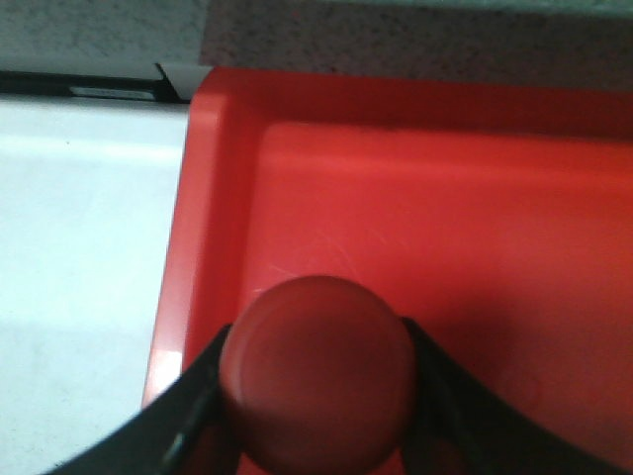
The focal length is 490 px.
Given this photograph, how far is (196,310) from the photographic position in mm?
176

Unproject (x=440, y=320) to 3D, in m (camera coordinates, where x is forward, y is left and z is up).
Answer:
(0.198, -0.052, -0.038)

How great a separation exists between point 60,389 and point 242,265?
0.283 ft

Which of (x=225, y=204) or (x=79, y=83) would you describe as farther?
(x=79, y=83)

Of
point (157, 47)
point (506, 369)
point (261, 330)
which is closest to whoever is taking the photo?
point (261, 330)

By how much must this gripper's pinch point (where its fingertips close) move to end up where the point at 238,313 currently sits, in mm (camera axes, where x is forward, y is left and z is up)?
(83, 33, -4)

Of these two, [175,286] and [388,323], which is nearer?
[388,323]

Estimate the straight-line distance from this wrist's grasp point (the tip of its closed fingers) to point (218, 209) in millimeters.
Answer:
91

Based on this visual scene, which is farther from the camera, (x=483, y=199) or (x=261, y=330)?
(x=483, y=199)

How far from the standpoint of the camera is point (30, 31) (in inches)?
6.45

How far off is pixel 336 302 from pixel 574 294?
14.7 centimetres

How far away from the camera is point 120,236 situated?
0.697ft

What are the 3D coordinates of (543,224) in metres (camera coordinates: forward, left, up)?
(0.206, -0.097, 0.001)

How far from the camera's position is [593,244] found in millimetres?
203

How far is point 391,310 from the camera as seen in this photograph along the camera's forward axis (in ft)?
0.317

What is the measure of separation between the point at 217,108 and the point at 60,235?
9.0cm

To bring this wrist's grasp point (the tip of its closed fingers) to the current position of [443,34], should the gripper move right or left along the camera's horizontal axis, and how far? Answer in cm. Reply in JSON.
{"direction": "right", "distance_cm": 3.5}

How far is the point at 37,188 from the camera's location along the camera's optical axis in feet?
0.718

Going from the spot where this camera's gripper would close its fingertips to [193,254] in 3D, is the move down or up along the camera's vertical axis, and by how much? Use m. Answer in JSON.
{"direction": "up", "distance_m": 0.021}

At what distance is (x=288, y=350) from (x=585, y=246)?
16.4cm

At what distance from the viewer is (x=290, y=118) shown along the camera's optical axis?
21.7 cm

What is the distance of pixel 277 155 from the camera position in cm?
21.8

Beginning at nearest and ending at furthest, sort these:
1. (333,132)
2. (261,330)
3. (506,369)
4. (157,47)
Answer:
(261,330) → (157,47) → (506,369) → (333,132)

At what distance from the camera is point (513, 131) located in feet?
0.688

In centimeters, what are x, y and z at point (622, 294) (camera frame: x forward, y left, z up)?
(19.8, -12.5, -2.7)
